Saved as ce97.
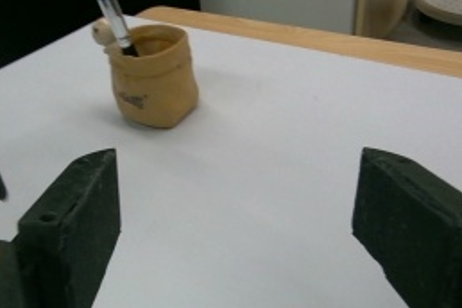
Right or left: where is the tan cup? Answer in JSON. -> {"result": "left"}
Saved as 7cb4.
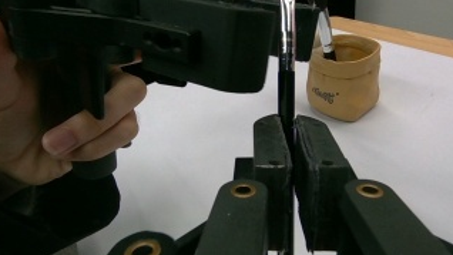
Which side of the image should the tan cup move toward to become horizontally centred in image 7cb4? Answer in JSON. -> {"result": "left"}
